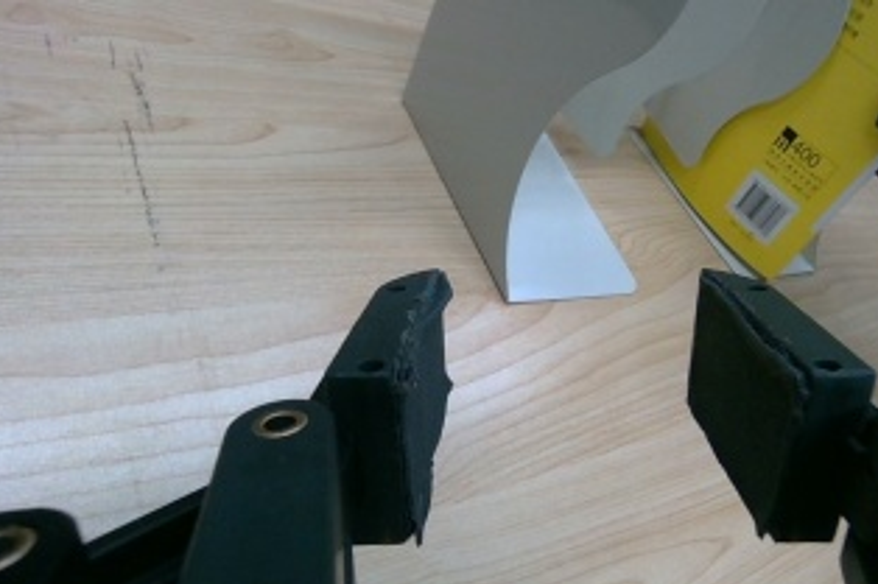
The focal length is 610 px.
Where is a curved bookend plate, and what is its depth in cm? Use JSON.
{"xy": [787, 48], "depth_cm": 32.3}
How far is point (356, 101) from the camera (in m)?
0.299
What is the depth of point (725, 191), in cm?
37.0
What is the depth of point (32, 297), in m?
0.175
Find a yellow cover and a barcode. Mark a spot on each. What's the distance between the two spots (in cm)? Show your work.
Yellow cover: at (801, 146), depth ≈ 33.2 cm
Barcode: at (761, 205), depth ≈ 35.5 cm
Difference in the image plane ≈ 3.0 cm
Depth difference = 35.5 - 33.2 = 2.3 cm
Total distance = √(difference in the image plane² + depth difference²) = √(3.0² + 2.3²) = 3.8 cm
